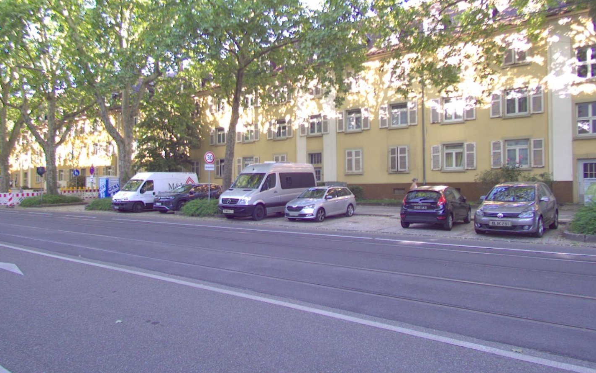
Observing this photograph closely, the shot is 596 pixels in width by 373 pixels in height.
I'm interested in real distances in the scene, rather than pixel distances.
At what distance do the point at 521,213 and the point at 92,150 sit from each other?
5003 cm

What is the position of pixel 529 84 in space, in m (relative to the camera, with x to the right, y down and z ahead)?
(12.95, -5.61, 24.31)

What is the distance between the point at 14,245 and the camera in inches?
402

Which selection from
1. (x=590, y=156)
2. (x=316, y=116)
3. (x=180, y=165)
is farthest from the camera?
(x=180, y=165)

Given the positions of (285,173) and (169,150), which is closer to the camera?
(285,173)

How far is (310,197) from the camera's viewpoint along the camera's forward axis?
19742 mm

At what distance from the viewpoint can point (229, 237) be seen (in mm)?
11734

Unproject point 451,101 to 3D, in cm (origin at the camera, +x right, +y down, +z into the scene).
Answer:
(970, -527, 2723)

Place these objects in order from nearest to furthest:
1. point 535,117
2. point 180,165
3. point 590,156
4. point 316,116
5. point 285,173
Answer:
point 285,173
point 590,156
point 535,117
point 316,116
point 180,165

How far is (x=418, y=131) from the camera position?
91.3 ft

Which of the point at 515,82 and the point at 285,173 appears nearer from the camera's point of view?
the point at 285,173

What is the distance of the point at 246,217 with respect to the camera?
17998 mm

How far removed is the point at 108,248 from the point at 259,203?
9.28 m

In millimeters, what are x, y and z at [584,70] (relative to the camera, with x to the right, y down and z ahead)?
(18501, -7299, 28207)

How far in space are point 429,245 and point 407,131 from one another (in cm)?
1945

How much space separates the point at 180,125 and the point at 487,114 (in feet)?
81.0

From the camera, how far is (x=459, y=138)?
26.4 meters

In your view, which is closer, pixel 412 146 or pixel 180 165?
pixel 412 146

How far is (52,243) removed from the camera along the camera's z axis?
10453 millimetres

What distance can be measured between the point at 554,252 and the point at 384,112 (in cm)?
2120

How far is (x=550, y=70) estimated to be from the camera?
23.7 meters

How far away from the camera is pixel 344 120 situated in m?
31.0

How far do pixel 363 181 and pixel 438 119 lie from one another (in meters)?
6.45
